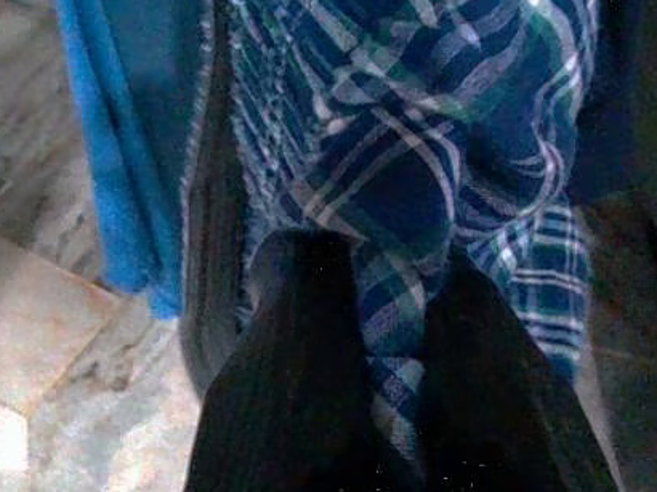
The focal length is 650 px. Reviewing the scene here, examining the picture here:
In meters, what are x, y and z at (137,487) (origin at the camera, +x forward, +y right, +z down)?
(0.759, -0.225, 0.283)

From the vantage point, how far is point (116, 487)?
758 mm

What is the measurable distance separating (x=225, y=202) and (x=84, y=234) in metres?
0.928

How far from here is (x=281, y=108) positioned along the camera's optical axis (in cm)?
8.0

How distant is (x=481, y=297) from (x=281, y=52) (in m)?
0.037

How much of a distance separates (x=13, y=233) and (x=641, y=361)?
917mm

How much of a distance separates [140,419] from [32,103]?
654 mm

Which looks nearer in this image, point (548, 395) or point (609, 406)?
point (548, 395)

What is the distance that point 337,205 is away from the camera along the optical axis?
0.238 feet

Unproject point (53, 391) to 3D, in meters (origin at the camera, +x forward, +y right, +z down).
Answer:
(0.823, -0.351, 0.186)

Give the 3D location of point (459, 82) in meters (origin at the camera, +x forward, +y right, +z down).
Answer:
(0.070, 0.014, -0.018)

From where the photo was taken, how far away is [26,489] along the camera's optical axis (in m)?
0.753

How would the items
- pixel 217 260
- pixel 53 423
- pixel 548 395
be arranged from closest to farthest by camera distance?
pixel 548 395 → pixel 217 260 → pixel 53 423

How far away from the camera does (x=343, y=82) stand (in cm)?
7.1

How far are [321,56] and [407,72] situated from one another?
1.0cm

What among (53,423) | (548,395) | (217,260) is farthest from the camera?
(53,423)

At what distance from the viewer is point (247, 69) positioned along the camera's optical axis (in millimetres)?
87

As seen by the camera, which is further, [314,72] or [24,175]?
[24,175]

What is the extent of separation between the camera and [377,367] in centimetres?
6.4

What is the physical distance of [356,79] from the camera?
7.0 cm

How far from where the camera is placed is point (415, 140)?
7.0 centimetres
